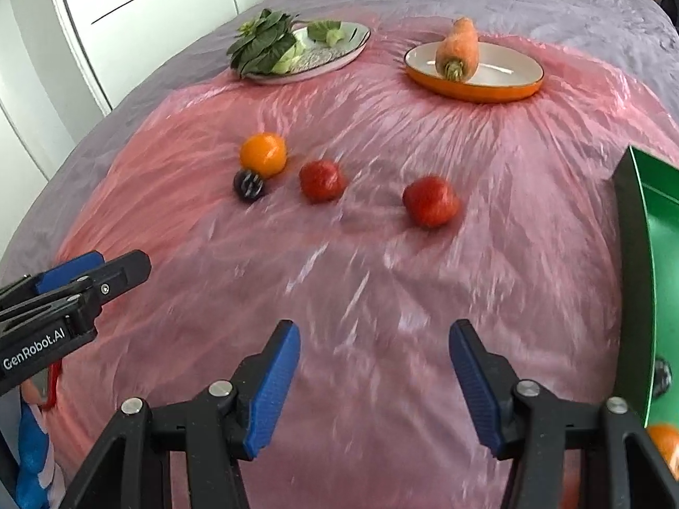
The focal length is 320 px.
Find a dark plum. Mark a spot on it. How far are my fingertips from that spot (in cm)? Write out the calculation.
Where the fingertips would meet: at (376, 331), depth ≈ 12.9 cm
Dark plum: at (249, 185), depth ≈ 23.0 cm
Forward = object depth - fingertip depth = 23.0 - 12.9 = 10.1 cm
Right of the fingertips ≈ -9.6 cm
Down from the fingertips ≈ -8.0 cm
Straight-line distance = √(forward² + right² + down²) = √(10.1² + (-9.6)² + (-8.0)²) = 16.1 cm
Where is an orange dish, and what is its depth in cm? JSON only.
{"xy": [488, 91], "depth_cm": 28.0}
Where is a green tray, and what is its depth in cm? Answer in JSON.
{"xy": [639, 227], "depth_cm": 15.6}
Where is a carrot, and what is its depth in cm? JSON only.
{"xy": [459, 47], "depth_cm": 28.9}
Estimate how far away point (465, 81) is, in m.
0.298
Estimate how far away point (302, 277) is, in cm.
18.6
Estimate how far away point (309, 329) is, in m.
0.167
